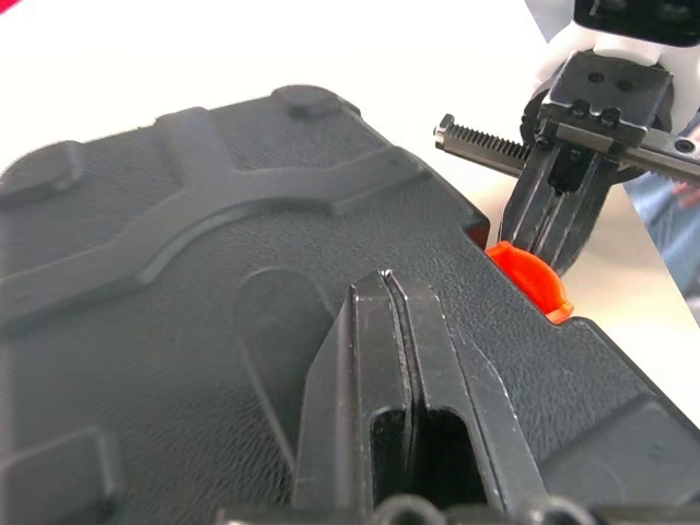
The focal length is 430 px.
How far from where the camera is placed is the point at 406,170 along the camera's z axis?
0.131 m

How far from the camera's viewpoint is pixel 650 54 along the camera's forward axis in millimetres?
150

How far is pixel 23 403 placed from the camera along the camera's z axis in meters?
0.092

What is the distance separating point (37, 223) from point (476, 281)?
12.4 cm

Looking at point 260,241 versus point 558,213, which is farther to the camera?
point 558,213

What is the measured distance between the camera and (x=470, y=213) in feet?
0.401

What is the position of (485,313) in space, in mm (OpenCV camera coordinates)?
(32, 12, 103)

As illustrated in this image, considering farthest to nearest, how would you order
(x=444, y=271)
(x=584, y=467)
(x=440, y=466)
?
(x=444, y=271), (x=584, y=467), (x=440, y=466)

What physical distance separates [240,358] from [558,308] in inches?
3.24

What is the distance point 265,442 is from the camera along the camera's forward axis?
8.2 cm

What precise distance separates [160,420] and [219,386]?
1.3 centimetres

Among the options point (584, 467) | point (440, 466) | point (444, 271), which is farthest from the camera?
point (444, 271)

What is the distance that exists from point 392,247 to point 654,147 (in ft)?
0.331

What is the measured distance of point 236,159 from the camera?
0.133 m

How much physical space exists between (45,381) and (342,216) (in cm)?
8.0

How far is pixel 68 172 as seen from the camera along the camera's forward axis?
134mm

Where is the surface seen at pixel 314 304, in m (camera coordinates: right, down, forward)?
(-0.008, 0.009, 0.103)

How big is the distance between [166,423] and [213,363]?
0.015 m

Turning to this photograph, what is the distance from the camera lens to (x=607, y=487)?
0.261ft

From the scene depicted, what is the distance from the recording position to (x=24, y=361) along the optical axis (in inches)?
3.81

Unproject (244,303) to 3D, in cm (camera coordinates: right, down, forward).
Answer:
(-2.5, 0.9, 10.3)

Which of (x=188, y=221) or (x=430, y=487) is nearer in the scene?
(x=430, y=487)

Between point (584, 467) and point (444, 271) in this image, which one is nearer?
point (584, 467)
